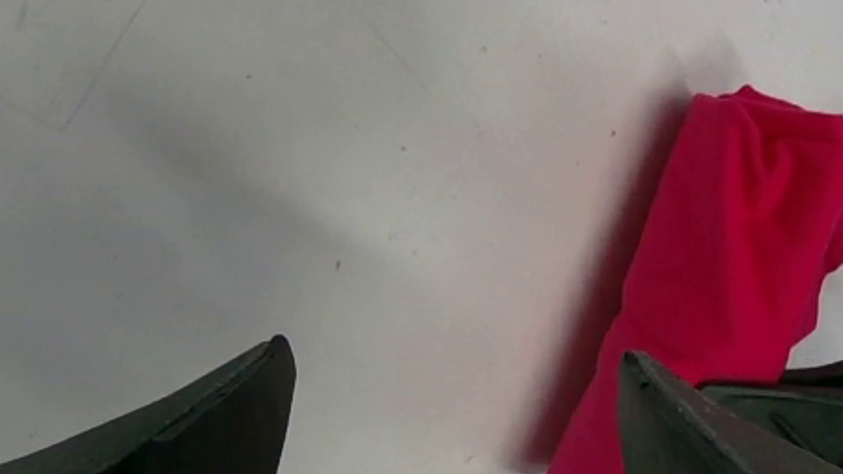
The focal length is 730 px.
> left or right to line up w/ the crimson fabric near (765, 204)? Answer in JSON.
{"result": "right"}
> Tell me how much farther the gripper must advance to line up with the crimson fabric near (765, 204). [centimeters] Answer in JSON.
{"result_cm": 13}
